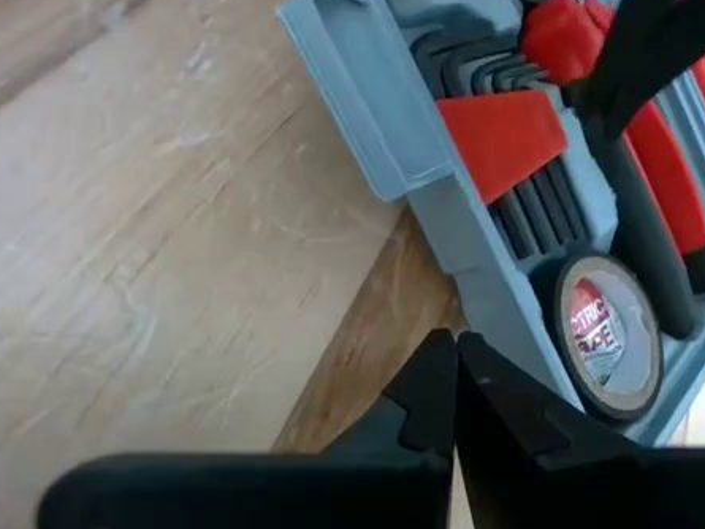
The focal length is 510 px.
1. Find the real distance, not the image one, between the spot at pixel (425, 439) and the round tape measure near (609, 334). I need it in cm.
I'd say 9.1 cm.
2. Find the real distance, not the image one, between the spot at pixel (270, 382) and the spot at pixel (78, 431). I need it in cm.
I'd say 3.2 cm.
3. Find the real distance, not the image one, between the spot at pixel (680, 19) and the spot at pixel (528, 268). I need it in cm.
I'd say 6.2 cm.
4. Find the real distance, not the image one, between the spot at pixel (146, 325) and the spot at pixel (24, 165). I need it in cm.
I'd say 3.3 cm.
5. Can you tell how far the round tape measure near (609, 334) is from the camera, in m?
Estimated at 0.129 m.
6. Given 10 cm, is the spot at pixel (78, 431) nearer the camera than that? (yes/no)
Yes.
